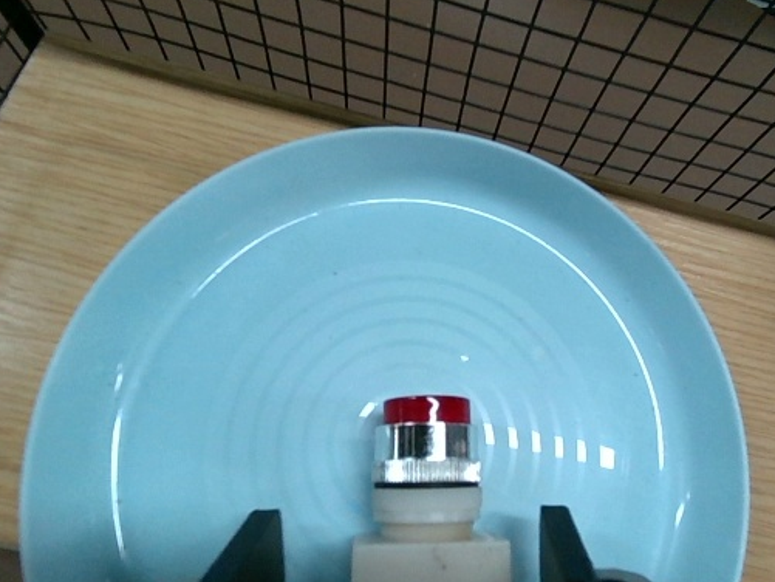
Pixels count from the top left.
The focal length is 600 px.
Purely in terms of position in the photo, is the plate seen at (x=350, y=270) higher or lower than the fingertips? higher
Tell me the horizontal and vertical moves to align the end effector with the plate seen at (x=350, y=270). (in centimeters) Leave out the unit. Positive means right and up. (-2.0, 7.2)
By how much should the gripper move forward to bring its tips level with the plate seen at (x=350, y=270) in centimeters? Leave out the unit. 2.4
